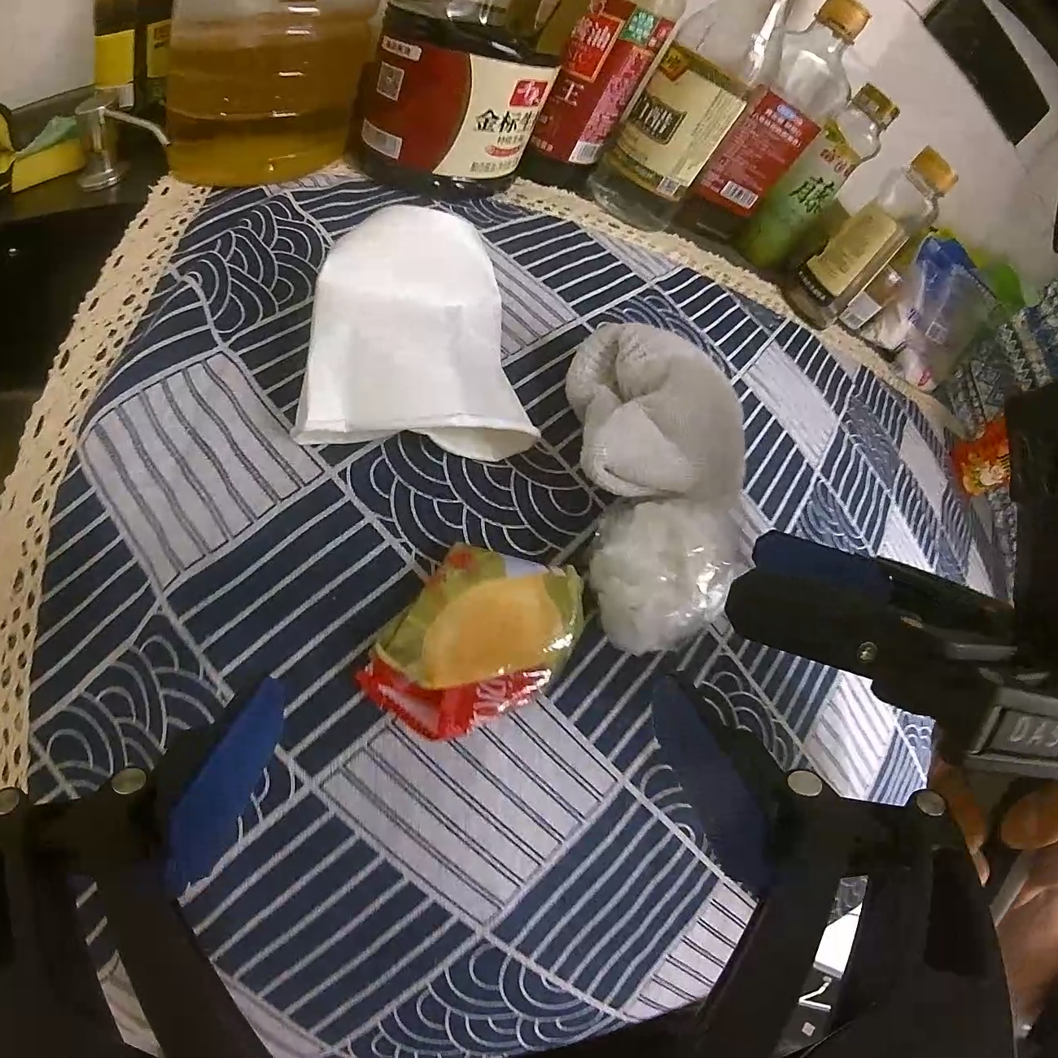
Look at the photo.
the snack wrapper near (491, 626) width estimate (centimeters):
6.3
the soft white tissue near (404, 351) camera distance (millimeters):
150
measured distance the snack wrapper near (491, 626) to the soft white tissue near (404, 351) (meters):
0.089
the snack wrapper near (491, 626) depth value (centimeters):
14.6
